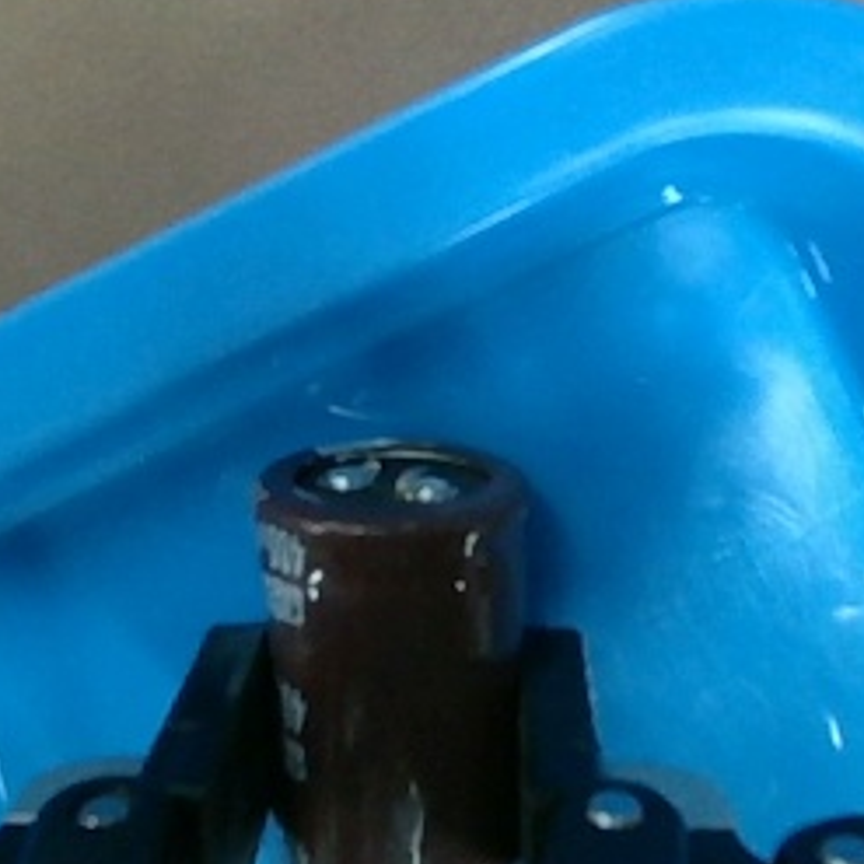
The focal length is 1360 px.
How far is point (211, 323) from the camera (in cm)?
12.8
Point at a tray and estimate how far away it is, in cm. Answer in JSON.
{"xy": [732, 260], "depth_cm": 15.5}
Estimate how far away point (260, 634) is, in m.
0.16
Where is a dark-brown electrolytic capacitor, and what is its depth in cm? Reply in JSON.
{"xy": [390, 540], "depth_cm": 13.2}
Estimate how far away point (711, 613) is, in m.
0.16
